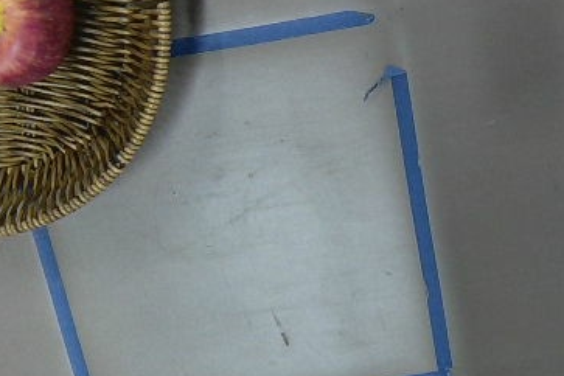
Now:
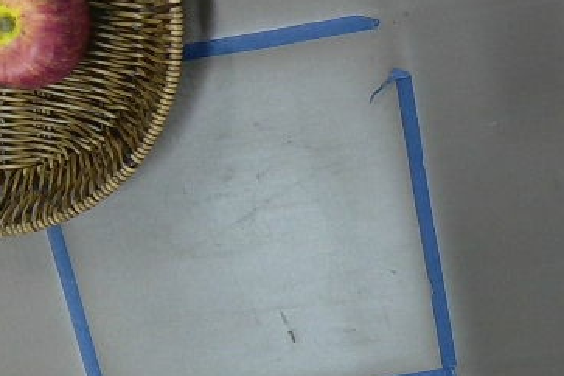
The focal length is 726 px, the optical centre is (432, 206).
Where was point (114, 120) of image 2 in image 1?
[100, 118]
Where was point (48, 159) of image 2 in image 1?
[33, 158]
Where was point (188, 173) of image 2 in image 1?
[178, 172]
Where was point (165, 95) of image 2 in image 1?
[152, 94]
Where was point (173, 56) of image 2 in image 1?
[160, 53]
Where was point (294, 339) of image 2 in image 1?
[287, 341]
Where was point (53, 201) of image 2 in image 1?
[38, 202]
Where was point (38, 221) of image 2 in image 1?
[22, 223]
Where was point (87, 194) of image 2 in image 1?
[73, 196]
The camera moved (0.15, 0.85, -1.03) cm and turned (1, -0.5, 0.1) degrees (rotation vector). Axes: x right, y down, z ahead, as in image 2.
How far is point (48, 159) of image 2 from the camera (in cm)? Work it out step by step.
Match in image 1: (33, 158)
Lens distortion: small
Corrected for the turn = (33, 158) rotated by (-1, 0.5, -0.1) degrees = (42, 172)
Shift in y = 172 - 159 = 13 px
Pixels from centre = 172 - 206 = -34 px
Depth = (focal length * move down - pixels from centre * move ahead) / shift = (726 * 0.85 - (-34) * (-1.03)) / 13 = (617.1 - 35.02) / 13 = 582.08 / 13 = 44.8 cm
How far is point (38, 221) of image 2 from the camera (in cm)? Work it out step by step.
Match in image 1: (22, 223)
Lens distortion: small
Corrected for the turn = (22, 223) rotated by (-1, 0.5, -0.1) degrees = (30, 236)
Shift in y = 236 - 221 = 15 px
Pixels from centre = 236 - 206 = 30 px
Depth = (focal length * move down - pixels from centre * move ahead) / shift = (726 * 0.85 - 30 * (-1.03)) / 15 = (617.1 - (-30.9)) / 15 = 648 / 15 = 43.2 cm
